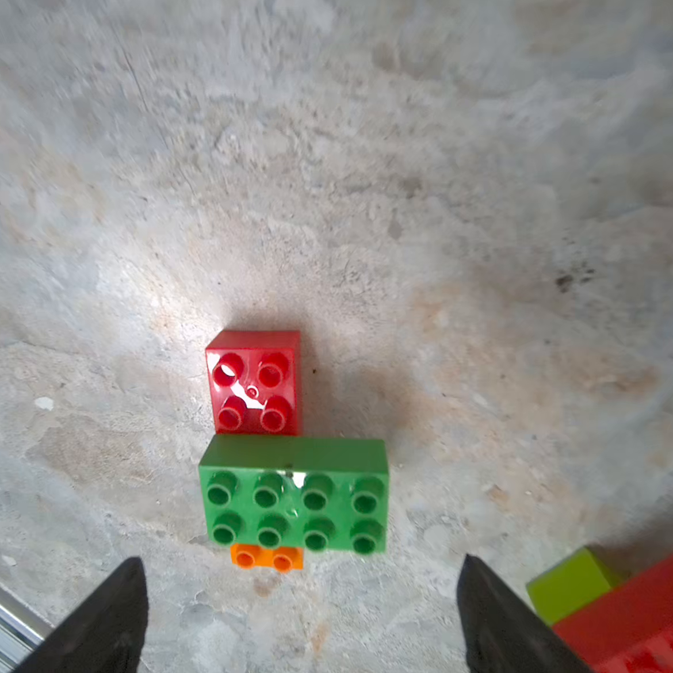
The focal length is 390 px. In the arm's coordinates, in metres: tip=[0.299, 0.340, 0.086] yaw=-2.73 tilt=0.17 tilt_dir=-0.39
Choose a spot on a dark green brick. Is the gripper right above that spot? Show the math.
Dark green brick: pixel (291, 497)
Where the gripper would land: (312, 482)
Error right in the picture ≈ -0.006 m
Error up in the picture ≈ -0.007 m
Picture right, in the arm's axes = (cos(yaw), sin(yaw)) = (cos(-2.73), sin(-2.73)) = (-0.916, -0.400)
Picture up, in the arm's axes = (-sin(yaw), cos(yaw)) = (0.400, -0.916)
Move = error right × picture right + error up × picture up = -0.006 × (-0.916, -0.400) + (-0.007) × (0.400, -0.916) = (0.003, 0.009) m
Target = tip + move = (0.299, 0.340) + (0.003, 0.009) = (0.302, 0.349) m
Distance to move = √(0.003² + 0.009²) = 0.009 m
Lined up (within 0.02 m)? 0.009 < 0.02, so yes
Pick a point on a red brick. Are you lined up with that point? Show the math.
Red brick: pixel (253, 381)
Where the gripper would land: (312, 482)
Error right in the picture ≈ -0.023 m
Error up in the picture ≈ 0.024 m
Picture right, in the arm's axes = (cos(yaw), sin(yaw)) = (cos(-2.73), sin(-2.73)) = (-0.916, -0.400)
Picture up, in the arm's axes = (-sin(yaw), cos(yaw)) = (0.400, -0.916)
Move = error right × picture right + error up × picture up = -0.023 × (-0.916, -0.400) + 0.024 × (0.400, -0.916) = (0.031, -0.013) m
Target = tip + move = (0.299, 0.340) + (0.031, -0.013) = (0.330, 0.327) m
Distance to move = √(0.031² + (-0.013)²) = 0.034 m
Lined up (within 0.02 m)? 0.034 ≥ 0.02, so no
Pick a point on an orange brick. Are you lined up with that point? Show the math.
Orange brick: pixel (267, 558)
Where the gripper would land: (312, 482)
Error right in the picture ≈ -0.017 m
Error up in the picture ≈ -0.039 m
Picture right, in the arm's axes = (cos(yaw), sin(yaw)) = (cos(-2.73), sin(-2.73)) = (-0.916, -0.400)
Picture up, in the arm's axes = (-sin(yaw), cos(yaw)) = (0.400, -0.916)
Move = error right × picture right + error up × picture up = -0.017 × (-0.916, -0.400) + (-0.039) × (0.400, -0.916) = (0.000, 0.043) m
Target = tip + move = (0.299, 0.340) + (0.000, 0.043) = (0.299, 0.383) m
Distance to move = √(0.000² + 0.043²) = 0.043 m
Lined up (within 0.02 m)? 0.043 ≥ 0.02, so no
